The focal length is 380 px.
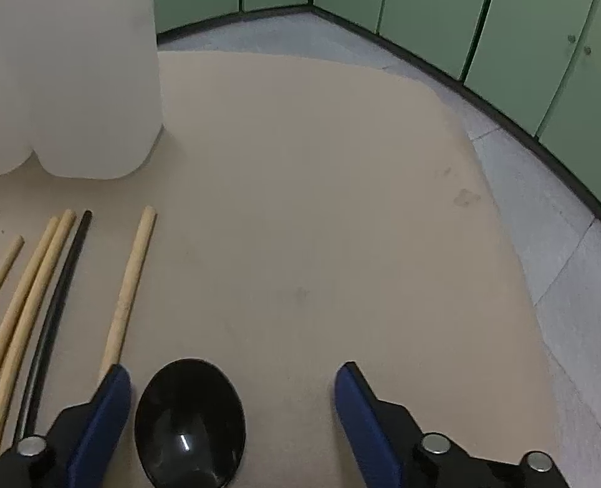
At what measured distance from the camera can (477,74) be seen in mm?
1268

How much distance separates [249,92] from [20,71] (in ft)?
0.487

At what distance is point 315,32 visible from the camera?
1607 mm

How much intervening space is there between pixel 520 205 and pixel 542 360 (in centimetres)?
105.3

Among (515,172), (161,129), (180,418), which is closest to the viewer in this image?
(180,418)

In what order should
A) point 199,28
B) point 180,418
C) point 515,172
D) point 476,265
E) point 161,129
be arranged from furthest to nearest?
point 199,28
point 515,172
point 161,129
point 476,265
point 180,418

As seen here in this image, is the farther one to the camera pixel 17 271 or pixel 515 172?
pixel 515 172

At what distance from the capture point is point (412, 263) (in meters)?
0.167

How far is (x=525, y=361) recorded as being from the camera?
143mm

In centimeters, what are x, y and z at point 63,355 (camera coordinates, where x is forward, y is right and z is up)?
(11.8, -8.7, -4.1)

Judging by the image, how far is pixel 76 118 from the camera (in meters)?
0.141

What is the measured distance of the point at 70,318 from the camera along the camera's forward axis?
5.03 inches

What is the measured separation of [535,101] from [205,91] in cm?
133.8

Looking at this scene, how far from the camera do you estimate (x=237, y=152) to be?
19.8cm

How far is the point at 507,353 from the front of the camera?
144mm

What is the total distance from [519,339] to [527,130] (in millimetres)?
1379

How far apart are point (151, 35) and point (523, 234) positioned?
1.062 m

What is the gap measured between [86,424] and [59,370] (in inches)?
2.11

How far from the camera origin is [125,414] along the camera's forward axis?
0.331 feet

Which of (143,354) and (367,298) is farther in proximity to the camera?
(367,298)

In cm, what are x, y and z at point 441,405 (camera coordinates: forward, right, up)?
(12.8, 5.5, -5.8)

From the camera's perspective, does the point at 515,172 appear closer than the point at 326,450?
No

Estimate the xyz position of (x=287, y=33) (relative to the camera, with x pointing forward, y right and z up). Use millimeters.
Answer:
(1553, -24, 952)
